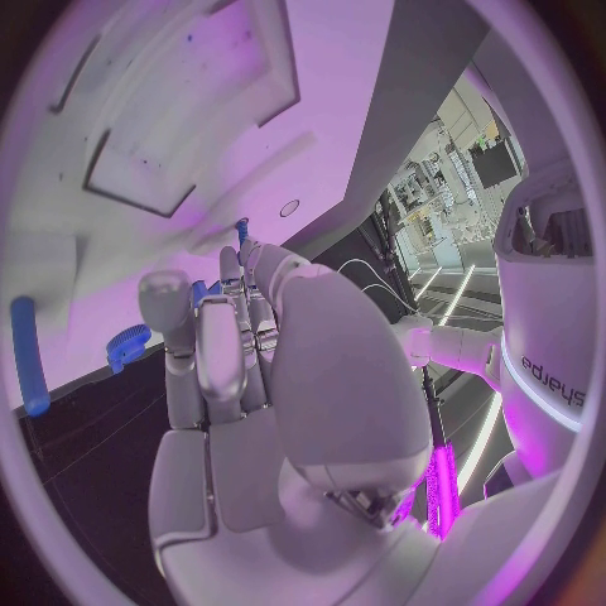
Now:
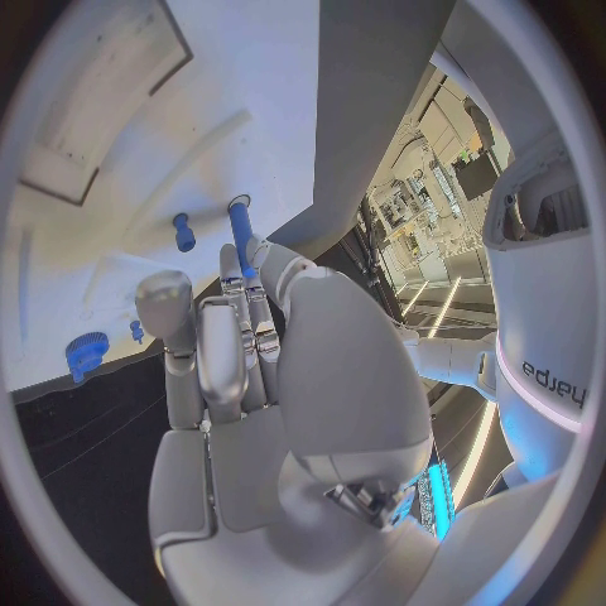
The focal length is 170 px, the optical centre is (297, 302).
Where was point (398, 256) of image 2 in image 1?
[412, 240]
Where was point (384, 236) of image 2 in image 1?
[398, 219]
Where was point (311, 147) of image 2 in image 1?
[352, 156]
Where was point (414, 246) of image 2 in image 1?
[429, 231]
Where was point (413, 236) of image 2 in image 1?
[428, 220]
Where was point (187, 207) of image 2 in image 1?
[250, 212]
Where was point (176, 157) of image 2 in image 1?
[251, 171]
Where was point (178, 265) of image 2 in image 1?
hidden
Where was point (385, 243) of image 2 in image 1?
[399, 226]
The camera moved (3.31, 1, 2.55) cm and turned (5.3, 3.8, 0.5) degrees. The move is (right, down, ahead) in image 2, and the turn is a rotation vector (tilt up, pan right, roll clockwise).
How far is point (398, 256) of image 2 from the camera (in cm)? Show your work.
In image 1: (412, 240)
Lens distortion: too large to triangulate
Estimated depth: about 306.4 cm
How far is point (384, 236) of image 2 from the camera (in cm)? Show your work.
In image 1: (398, 219)
Lens distortion: too large to triangulate
Estimated depth: about 292.6 cm
